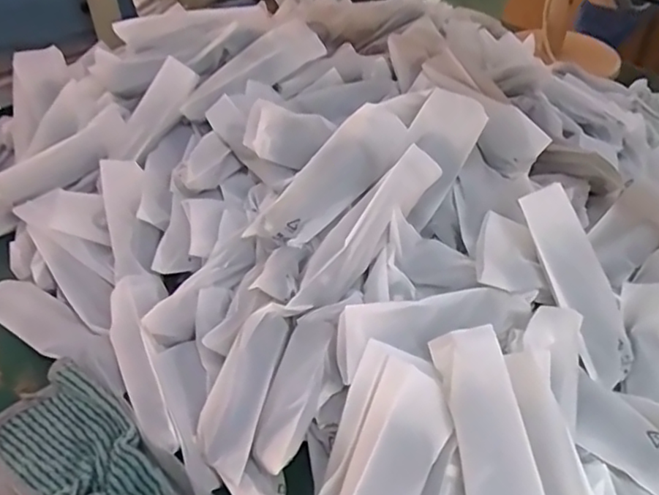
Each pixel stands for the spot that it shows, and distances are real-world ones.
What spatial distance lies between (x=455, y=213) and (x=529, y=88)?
0.19m

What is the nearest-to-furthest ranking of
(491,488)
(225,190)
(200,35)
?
1. (491,488)
2. (225,190)
3. (200,35)

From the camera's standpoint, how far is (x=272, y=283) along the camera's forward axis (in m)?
0.45

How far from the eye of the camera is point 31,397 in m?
0.48

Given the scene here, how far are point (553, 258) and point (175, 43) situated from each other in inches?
17.24

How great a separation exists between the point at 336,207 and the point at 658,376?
0.27 metres

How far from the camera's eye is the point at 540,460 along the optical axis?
1.215 ft

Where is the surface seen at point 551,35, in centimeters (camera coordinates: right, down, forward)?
(35.0, -33.3, 91.1)

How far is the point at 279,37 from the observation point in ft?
1.86

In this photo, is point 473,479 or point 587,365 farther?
point 587,365

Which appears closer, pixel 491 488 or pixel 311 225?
pixel 491 488

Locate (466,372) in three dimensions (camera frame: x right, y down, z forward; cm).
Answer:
(8.8, 8.0, 37.3)

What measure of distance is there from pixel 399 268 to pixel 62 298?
1.048 feet

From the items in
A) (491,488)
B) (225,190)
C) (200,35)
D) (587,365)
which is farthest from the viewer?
(200,35)

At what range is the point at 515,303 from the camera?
1.400 ft

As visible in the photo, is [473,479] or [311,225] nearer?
[473,479]

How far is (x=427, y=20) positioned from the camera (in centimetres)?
61.4

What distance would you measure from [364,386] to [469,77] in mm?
334

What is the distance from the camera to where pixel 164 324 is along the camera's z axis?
46.1 cm

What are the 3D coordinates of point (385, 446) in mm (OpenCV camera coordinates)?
(36, 125, 368)

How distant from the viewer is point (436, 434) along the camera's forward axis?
0.37m

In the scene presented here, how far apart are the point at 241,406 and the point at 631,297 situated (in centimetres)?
31.1

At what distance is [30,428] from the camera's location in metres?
0.46
